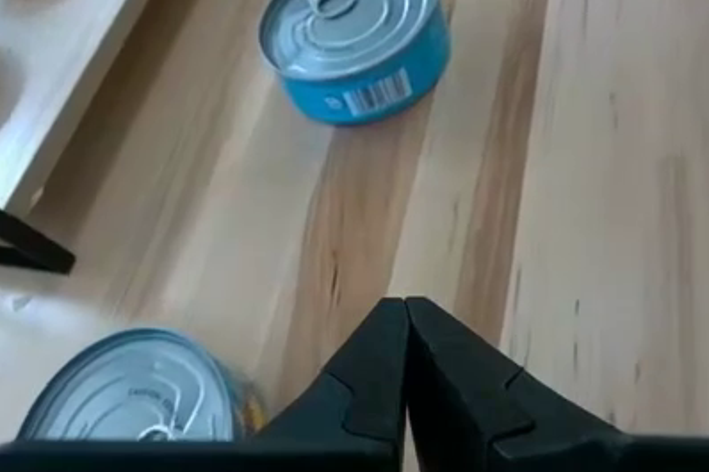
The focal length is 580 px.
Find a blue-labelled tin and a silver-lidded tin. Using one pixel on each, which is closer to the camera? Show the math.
Blue-labelled tin: at (355, 25), depth ≈ 25.2 cm
Silver-lidded tin: at (145, 389), depth ≈ 19.6 cm
Comparison: 19.6 < 25.2
Closer to the camera: silver-lidded tin
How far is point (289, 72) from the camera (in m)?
0.252
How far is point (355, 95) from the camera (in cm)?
24.7
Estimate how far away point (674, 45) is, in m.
0.233
